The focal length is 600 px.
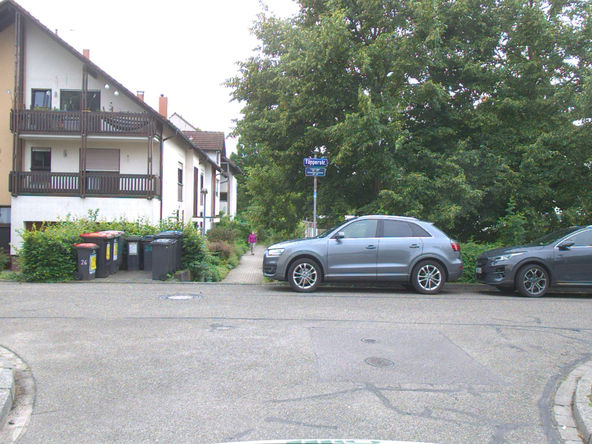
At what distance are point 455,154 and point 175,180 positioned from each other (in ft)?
71.1

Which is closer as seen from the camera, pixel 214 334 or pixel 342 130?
pixel 214 334

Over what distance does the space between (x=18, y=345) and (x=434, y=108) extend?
12.4 m

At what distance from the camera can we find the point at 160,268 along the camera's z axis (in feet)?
48.4

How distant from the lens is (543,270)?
40.0ft

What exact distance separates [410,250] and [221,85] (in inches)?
370

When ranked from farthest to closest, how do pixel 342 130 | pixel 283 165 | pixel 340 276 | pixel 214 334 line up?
pixel 283 165 → pixel 342 130 → pixel 340 276 → pixel 214 334

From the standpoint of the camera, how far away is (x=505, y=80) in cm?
1838

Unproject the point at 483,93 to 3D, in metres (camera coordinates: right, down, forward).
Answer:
(5.33, -3.49, 16.97)

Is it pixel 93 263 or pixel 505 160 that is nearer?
pixel 93 263

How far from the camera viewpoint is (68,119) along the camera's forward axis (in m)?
28.2

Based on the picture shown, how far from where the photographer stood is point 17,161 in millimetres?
29525

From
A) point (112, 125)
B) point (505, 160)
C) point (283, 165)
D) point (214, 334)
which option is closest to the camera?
point (214, 334)

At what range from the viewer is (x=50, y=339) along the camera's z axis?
7.64m

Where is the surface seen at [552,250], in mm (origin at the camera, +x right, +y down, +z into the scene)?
(5261, 557, 12223)

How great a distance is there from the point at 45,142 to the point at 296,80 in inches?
743

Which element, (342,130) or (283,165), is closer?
(342,130)

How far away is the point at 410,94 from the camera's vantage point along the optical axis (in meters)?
16.6

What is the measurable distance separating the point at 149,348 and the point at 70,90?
25.6m

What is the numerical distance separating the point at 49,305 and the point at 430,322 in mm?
6349

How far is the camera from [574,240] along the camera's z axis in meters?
12.3

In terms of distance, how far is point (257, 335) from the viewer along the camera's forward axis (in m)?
7.79

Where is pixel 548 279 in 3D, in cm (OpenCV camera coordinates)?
(515, 112, 1217)
